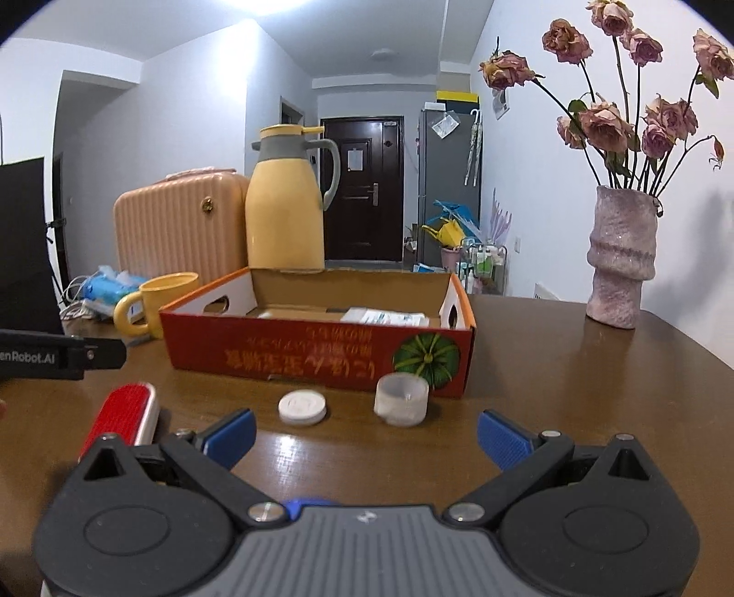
From where the camera stands, is the spot at <167, 100> or the spot at <631, 443> closer?
The spot at <631, 443>.
Please verify whether the lens is less than 20 centimetres from the spot at <173, 201>.
No.
The spot at <631, 443> from the spot at <464, 202>, distance, in centimeters?
309.1 centimetres.
If I'm looking through this camera, how far away is the spot at <282, 490>, in centimeters?
20.5 centimetres.
From this vantage point, how far off is the spot at <485, 223>, in centimeters?
255.1 centimetres.
Work out how far the spot at <367, 459> is from the camera's viewpoint. Measure in centimeters.
23.5 centimetres.
The spot at <464, 202> is how far from the camera, in centimeters?
281.4 centimetres.
How far apart are the spot at <173, 201> and the spot at <485, 223> in real space, point to point, in centimeters?
249.7 centimetres.
